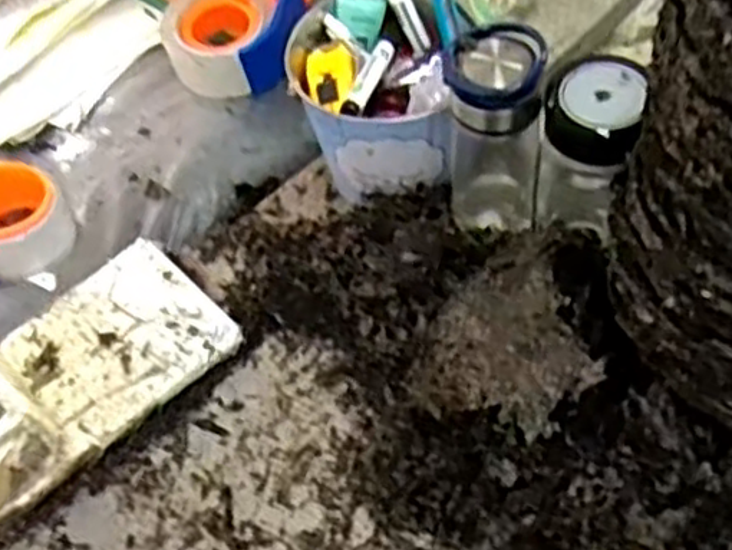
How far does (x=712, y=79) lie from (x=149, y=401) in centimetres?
45.8

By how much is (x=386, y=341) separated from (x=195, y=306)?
155mm

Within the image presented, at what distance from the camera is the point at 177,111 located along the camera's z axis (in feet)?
2.82

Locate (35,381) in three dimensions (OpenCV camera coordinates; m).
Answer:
(-0.251, 0.081, 0.703)

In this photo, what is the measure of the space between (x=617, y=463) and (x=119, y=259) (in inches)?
17.13

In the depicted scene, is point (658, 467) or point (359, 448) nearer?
point (658, 467)

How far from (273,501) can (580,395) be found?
0.776 ft

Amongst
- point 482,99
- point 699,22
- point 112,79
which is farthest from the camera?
point 112,79

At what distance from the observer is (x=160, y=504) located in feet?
2.19

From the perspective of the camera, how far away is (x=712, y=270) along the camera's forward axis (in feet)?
1.60

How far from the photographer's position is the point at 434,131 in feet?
2.31

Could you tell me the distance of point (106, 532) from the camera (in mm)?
662

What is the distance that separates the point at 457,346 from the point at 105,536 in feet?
0.94

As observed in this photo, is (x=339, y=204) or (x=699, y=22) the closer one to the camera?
(x=699, y=22)

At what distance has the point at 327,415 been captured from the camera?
0.69 metres

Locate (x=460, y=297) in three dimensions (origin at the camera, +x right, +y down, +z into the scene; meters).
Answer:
(0.069, 0.017, 0.667)

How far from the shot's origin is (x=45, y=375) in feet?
2.32

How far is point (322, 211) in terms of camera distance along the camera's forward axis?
808 mm

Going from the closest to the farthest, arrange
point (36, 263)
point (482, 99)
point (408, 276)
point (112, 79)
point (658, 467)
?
point (658, 467), point (482, 99), point (408, 276), point (36, 263), point (112, 79)

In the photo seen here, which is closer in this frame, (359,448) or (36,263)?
(359,448)

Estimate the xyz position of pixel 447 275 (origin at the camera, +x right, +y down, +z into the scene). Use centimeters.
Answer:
(6.1, 0.0, 68.8)

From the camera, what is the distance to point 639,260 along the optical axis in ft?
1.77

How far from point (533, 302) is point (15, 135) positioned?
539 mm
